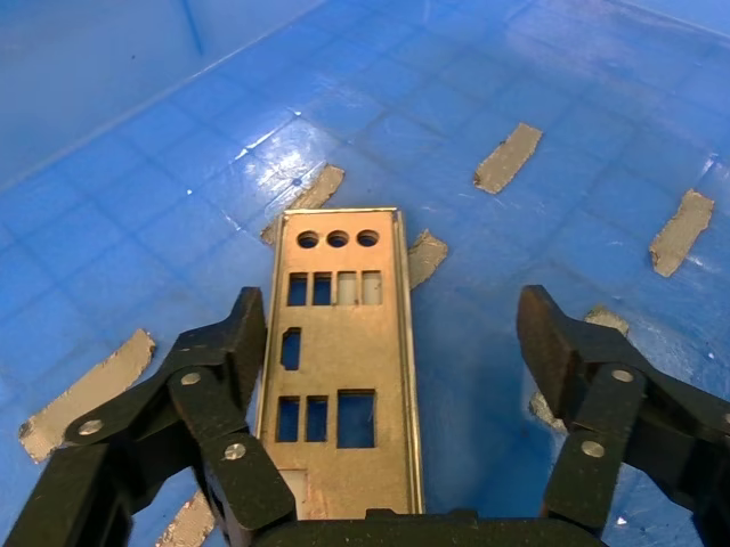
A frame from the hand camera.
From where the picture was taken, the spot at (618, 42) is about 266 mm away.
Comparing the spot at (226, 504) and the spot at (456, 168), the more distant object is the spot at (456, 168).
The camera sees the spot at (345, 246) at a depth of 184 mm.
